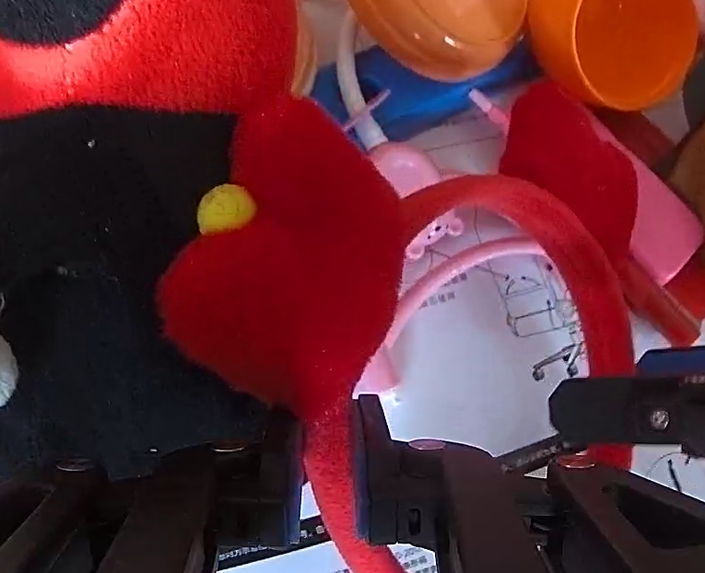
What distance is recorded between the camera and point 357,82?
9.73 inches

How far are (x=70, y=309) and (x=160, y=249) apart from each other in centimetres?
2.1

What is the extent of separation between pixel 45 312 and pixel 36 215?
0.019 m

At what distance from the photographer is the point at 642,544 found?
70 mm

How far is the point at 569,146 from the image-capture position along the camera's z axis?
23.6 centimetres

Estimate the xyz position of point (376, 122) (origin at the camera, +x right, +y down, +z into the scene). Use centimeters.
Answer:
(0.9, -6.1, 25.2)

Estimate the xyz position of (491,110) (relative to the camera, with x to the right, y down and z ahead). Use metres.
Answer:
(0.055, -0.069, 0.261)

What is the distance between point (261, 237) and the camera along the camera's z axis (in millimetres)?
127

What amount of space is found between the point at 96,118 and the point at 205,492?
0.075m

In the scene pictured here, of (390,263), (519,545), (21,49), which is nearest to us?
(519,545)

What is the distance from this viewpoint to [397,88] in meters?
0.259

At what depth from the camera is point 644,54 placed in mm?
246

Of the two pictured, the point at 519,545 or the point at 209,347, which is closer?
the point at 519,545

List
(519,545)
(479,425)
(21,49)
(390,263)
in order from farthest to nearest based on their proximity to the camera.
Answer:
(479,425) > (390,263) > (21,49) > (519,545)

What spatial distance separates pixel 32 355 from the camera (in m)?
0.124

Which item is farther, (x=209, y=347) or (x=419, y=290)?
(x=419, y=290)

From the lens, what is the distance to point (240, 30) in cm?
12.9

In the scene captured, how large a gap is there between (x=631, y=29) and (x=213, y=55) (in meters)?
0.188

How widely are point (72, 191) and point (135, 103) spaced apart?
2.1cm

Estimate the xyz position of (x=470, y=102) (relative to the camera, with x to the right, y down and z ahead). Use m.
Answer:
(0.049, -0.075, 0.272)

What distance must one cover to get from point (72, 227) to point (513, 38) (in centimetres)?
19.6

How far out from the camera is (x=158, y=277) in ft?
0.412

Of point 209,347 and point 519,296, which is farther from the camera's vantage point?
point 519,296
